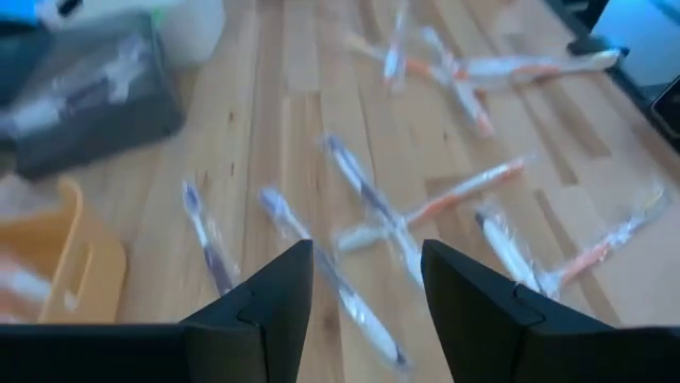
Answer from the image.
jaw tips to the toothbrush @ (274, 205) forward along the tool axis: 18.4 cm
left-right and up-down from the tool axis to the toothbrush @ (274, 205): Left by 7.0 cm, down by 5.7 cm
